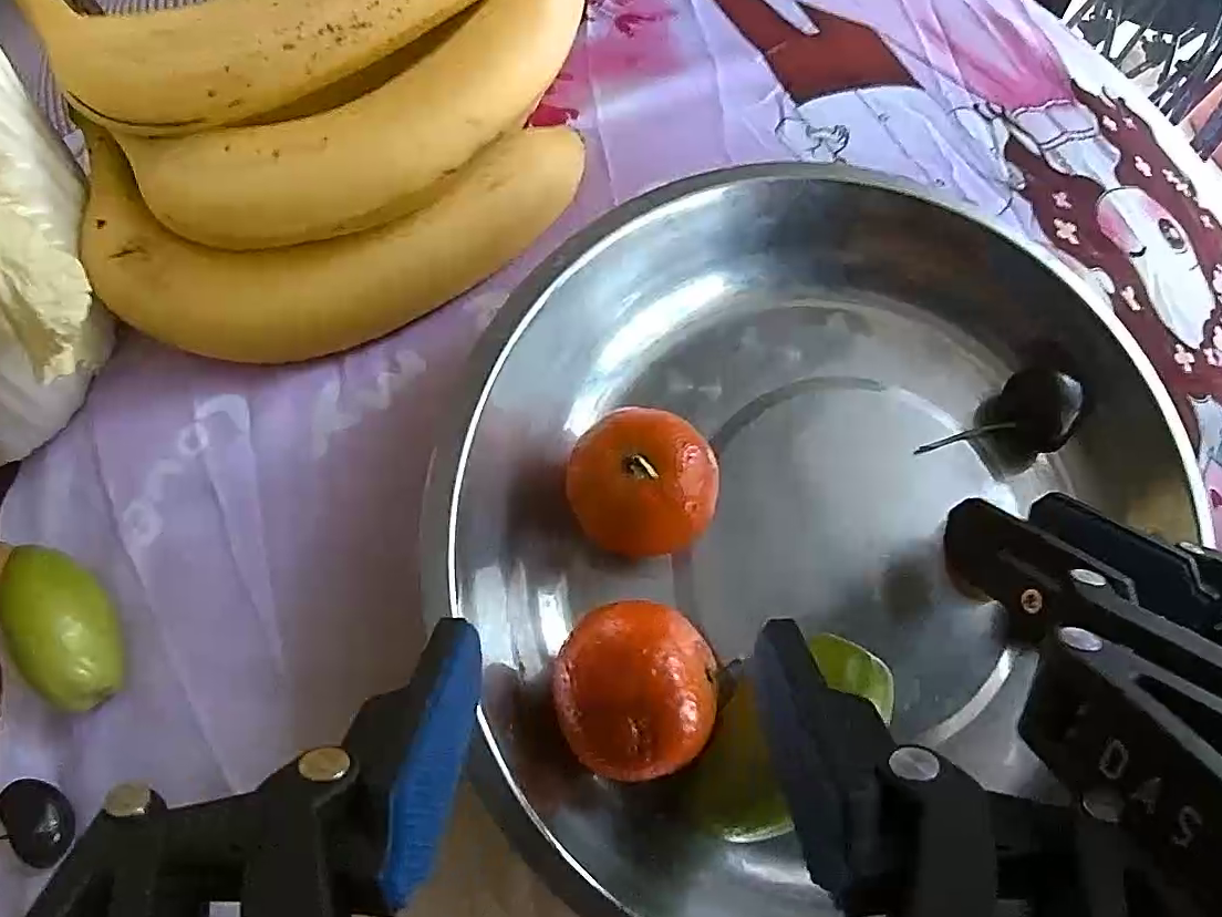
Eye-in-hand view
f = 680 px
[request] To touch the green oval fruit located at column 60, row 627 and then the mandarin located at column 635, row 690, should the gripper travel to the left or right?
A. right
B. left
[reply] A
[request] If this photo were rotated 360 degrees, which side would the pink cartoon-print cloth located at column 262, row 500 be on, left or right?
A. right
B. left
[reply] B
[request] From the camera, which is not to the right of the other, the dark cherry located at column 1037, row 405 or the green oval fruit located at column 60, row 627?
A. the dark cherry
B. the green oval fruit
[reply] B
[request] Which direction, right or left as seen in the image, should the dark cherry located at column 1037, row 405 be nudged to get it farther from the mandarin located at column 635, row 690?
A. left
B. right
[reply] B
